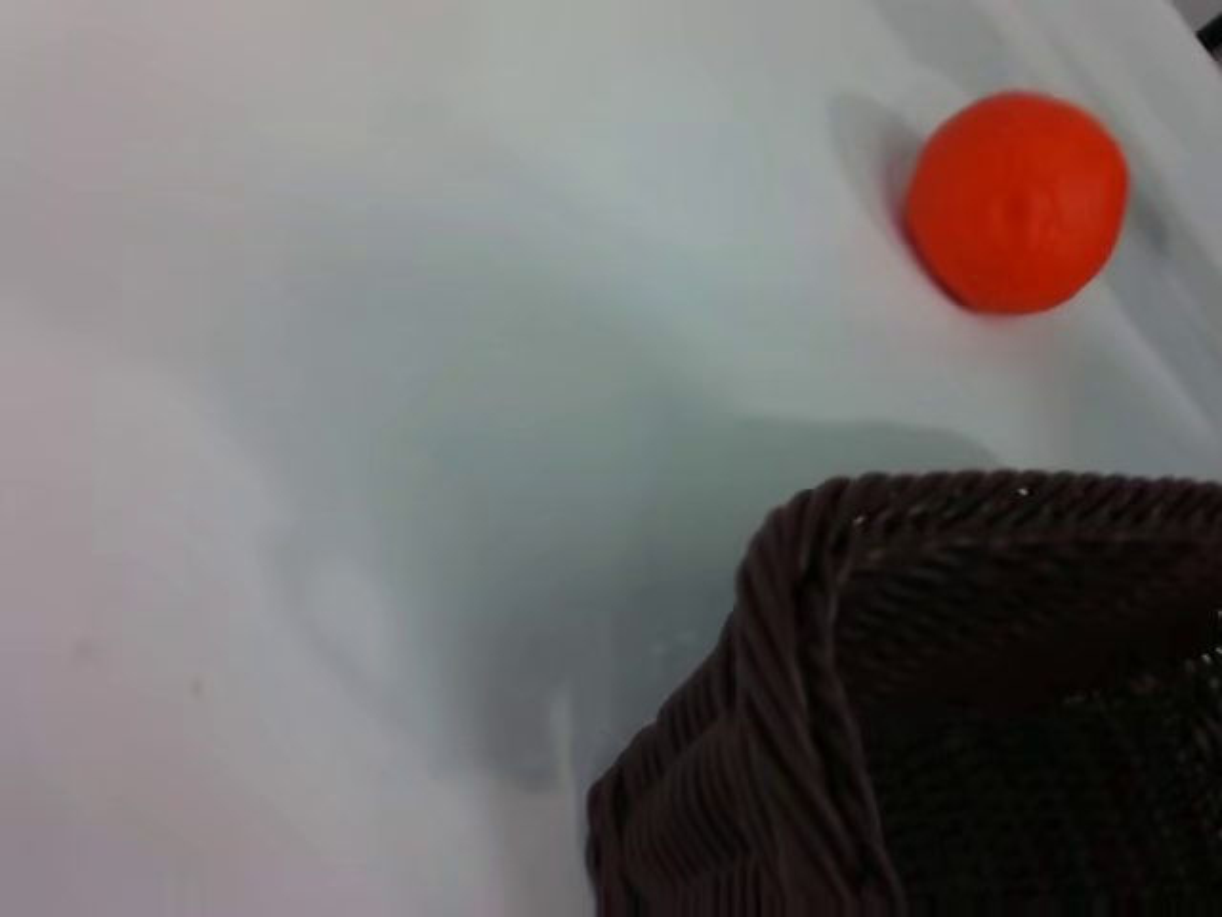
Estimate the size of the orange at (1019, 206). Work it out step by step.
Physical size ≈ 8.0 cm
Edge pixels: (958, 113), (1076, 293)
Apparent size = √((1076 - 958)² + (293 - 113)²) = 215 px
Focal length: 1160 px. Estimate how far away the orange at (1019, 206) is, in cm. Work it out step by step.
Depth = focal length × physical size / apparent size = 1160 × 8.0 / 215 = 43.2 cm
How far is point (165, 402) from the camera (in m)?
0.251
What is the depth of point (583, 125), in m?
0.374
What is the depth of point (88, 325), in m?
0.250
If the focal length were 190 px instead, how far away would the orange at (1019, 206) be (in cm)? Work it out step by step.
Depth = focal length × physical size / apparent size = 190 × 8.0 / 215 = 7.1 cm
